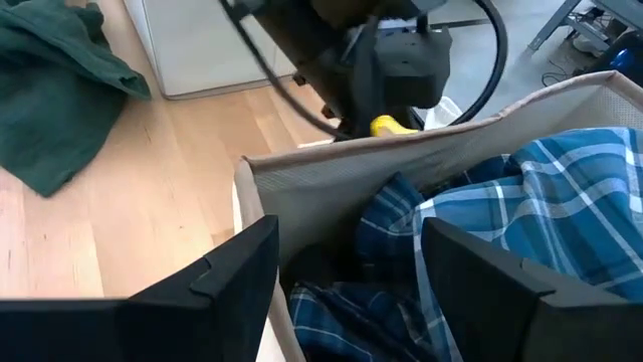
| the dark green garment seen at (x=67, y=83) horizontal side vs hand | left |
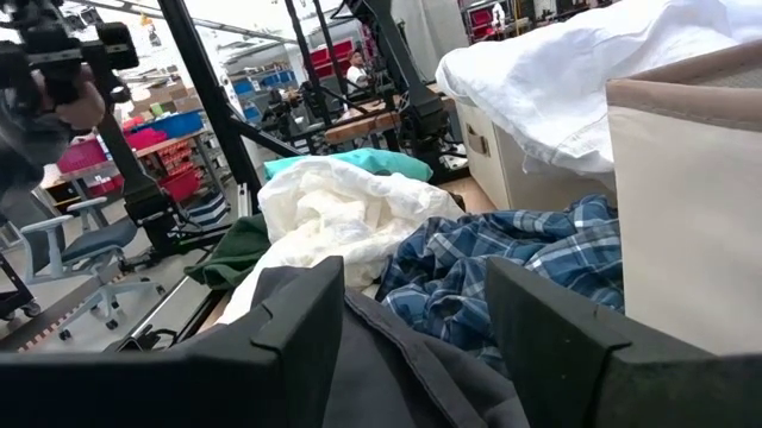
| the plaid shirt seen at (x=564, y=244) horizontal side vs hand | right |
